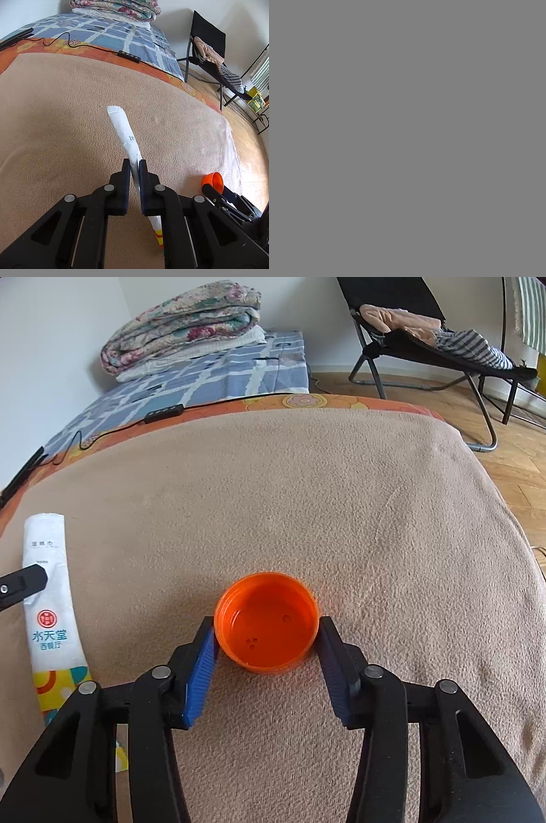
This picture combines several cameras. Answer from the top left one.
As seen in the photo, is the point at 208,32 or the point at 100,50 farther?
the point at 208,32

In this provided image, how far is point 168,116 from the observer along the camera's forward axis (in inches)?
9.18

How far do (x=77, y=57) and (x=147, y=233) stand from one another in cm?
32.9

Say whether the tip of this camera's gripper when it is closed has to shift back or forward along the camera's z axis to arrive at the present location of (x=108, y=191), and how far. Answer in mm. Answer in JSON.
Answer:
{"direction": "back", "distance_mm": 61}

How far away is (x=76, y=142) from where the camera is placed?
14.7cm

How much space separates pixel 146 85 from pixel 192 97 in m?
0.143

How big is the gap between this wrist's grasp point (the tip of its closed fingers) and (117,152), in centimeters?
3.8

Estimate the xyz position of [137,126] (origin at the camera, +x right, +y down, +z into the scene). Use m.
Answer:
(0.005, -0.012, 0.194)

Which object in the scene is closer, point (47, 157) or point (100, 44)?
point (47, 157)

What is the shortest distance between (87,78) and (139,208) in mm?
222

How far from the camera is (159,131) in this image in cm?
20.7

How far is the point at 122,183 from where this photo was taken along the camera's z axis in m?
0.080

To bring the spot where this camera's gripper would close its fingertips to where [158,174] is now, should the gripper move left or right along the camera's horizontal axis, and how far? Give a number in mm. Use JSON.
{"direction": "right", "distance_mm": 34}

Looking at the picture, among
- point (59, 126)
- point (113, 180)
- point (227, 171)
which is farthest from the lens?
point (227, 171)

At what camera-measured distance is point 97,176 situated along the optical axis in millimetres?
137

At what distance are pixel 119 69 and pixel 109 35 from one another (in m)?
0.371

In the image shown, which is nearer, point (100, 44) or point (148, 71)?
point (148, 71)

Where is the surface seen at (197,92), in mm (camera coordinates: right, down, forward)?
(225, -146, 398)

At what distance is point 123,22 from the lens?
0.689m

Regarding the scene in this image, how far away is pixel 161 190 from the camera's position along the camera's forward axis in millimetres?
71

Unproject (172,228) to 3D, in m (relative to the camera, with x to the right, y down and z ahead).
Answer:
(0.017, 0.042, 0.043)

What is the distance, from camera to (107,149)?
158 mm

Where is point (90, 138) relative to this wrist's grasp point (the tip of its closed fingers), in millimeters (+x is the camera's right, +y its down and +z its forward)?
(-55, -26, 25)

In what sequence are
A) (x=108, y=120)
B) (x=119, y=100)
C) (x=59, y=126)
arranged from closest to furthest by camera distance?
(x=59, y=126), (x=108, y=120), (x=119, y=100)

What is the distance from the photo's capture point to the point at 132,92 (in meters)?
0.224

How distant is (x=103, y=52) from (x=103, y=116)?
23.1 centimetres

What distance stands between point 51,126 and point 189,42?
127.5 cm
